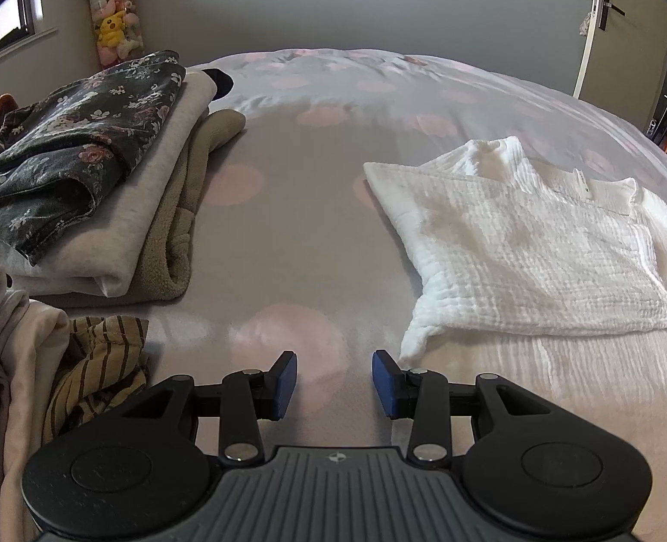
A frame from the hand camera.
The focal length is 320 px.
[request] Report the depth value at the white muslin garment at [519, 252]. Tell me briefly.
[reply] Roughly 227 millimetres.
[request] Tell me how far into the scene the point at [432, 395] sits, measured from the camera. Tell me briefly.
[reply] Maybe 84 millimetres.
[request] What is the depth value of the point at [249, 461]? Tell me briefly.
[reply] The point at [249, 461] sits about 57 millimetres away.
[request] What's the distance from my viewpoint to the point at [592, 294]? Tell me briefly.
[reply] It's 203 millimetres away.
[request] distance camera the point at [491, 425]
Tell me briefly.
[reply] Maybe 67 millimetres.
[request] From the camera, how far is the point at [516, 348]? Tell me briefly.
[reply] 180 millimetres or so.
